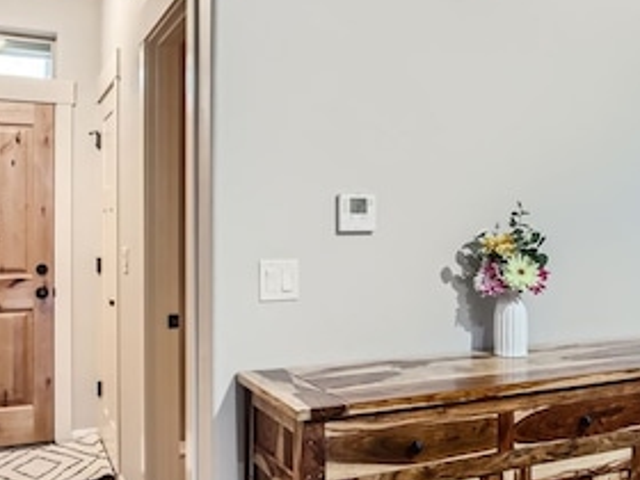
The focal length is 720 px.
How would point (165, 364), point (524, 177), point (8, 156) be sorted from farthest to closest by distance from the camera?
point (8, 156) → point (165, 364) → point (524, 177)

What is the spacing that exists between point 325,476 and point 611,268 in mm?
1461

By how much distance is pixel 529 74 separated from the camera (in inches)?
95.6

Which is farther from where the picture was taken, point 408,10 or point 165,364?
point 165,364

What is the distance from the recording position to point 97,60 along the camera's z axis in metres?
4.49

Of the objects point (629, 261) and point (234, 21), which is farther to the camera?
point (629, 261)

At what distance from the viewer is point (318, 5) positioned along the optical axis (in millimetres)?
2108

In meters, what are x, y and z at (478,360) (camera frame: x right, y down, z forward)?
(0.48, 0.36, 2.16)

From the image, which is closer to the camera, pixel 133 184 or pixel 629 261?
pixel 629 261

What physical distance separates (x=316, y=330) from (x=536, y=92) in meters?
1.13

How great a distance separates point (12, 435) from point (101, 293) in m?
0.97

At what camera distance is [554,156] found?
2.47 meters

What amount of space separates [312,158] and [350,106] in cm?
21

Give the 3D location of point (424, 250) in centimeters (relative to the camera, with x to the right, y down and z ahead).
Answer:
(33, 3, 225)

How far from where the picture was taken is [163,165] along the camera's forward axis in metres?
2.85

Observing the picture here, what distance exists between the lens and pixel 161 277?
2.88 metres

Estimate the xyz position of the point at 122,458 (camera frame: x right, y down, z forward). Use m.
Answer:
(-0.96, 1.06, 3.57)

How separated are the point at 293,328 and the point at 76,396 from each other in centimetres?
287

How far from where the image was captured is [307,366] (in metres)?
2.07

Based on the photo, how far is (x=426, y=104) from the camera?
2263 mm

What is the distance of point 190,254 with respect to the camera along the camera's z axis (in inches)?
85.7

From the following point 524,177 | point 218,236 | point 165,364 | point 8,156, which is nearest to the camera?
point 218,236

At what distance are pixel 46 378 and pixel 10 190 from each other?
1132mm
